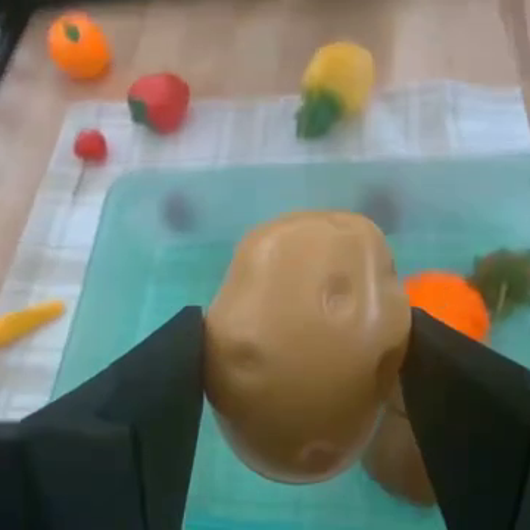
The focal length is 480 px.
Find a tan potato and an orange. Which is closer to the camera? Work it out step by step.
Tan potato: at (306, 329), depth ≈ 8.9 cm
Orange: at (77, 44), depth ≈ 41.2 cm
Compare the depths: 8.9 < 41.2
Closer to the camera: tan potato
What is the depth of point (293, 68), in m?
0.407
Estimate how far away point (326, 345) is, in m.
0.089
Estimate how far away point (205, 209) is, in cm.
31.2
